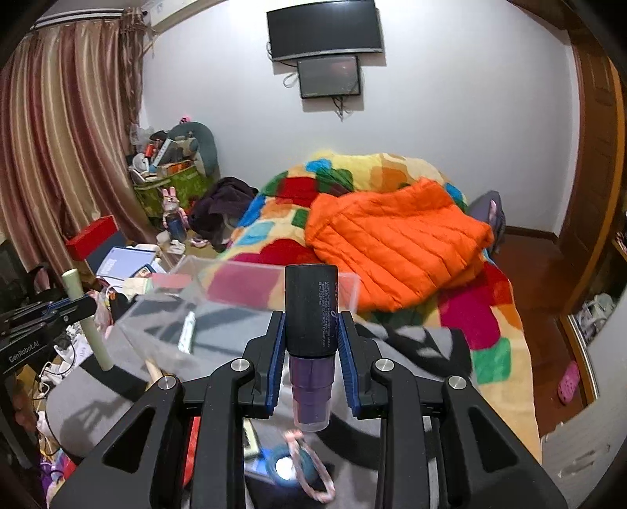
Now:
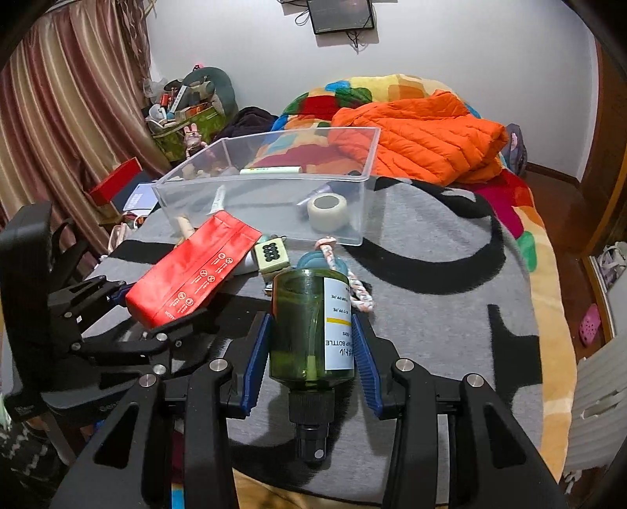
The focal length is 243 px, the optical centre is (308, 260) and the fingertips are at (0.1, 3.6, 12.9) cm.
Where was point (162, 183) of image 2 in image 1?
[129, 320]
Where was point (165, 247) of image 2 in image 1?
[132, 379]
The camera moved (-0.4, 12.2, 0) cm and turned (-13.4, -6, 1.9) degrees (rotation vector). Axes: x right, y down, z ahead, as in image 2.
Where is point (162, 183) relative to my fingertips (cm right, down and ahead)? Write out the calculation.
In image 1: (129, 320)
Lens distortion: too large to triangulate
Depth ≈ 25.8 cm
Right of the camera ≈ -18.5 cm
Down from the camera ≈ -9.7 cm
From the fingertips = (right, down, depth) − fingertips = (-18.5, -9.7, 25.8) − (0.1, 3.6, 12.9) = (-18.6, -13.3, 12.9) cm
Between the fingers? no
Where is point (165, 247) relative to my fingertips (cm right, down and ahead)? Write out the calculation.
In image 1: (132, 379)
Lens distortion: too large to triangulate
Depth ≈ 27.7 cm
Right of the camera ≈ -18.6 cm
Down from the camera ≈ -1.7 cm
From the fingertips = (right, down, depth) − fingertips = (-18.6, -1.7, 27.7) − (0.1, 3.6, 12.9) = (-18.7, -5.3, 14.8) cm
Between the fingers? no
